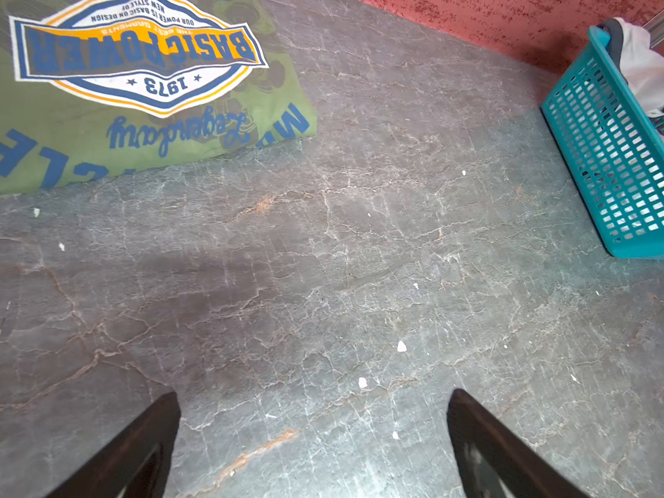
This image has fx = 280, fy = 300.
**distance camera the surface at (186,77)
(Unit: meters)**
0.221 metres

**which one closer to camera, the surface at (511,56) or the surface at (506,95)?**
the surface at (506,95)

**What's the as-the-crow-flies distance from the surface at (511,56) to the surface at (592,157) in meters?**
0.285 metres

